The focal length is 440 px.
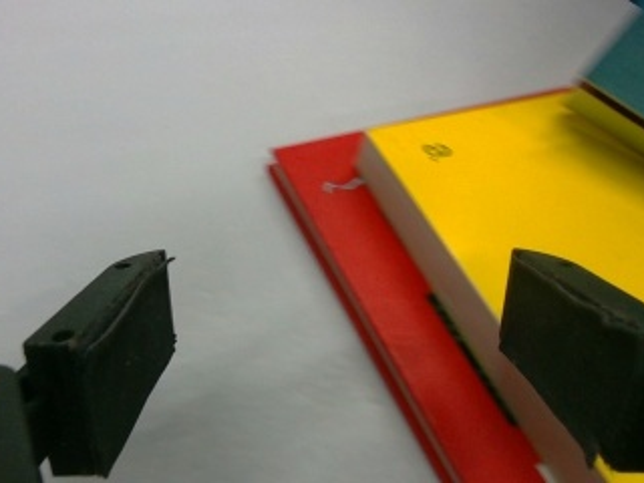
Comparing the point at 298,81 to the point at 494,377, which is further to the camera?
the point at 298,81

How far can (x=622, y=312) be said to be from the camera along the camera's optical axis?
0.06 meters

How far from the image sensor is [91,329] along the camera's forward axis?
0.201 feet

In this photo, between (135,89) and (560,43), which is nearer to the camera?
(135,89)

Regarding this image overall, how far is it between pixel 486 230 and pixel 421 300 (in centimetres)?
2.8

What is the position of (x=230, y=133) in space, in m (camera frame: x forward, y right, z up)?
(0.174, -0.037, 0.043)

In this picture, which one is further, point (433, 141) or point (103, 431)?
point (433, 141)

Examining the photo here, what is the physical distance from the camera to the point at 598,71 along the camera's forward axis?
6.19 inches

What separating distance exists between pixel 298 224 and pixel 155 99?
0.08 meters

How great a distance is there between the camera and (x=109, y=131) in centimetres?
16.3

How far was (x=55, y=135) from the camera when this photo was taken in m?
0.16

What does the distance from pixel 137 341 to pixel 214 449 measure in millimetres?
51

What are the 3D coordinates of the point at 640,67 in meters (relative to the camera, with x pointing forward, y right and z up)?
(0.153, 0.109, 0.059)

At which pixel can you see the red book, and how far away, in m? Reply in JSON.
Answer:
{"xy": [351, 242], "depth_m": 0.140}

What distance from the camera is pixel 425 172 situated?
13.8 centimetres

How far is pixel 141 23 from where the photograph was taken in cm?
20.5

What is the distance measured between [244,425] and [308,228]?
6.5cm

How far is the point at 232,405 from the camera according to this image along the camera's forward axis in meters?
0.12
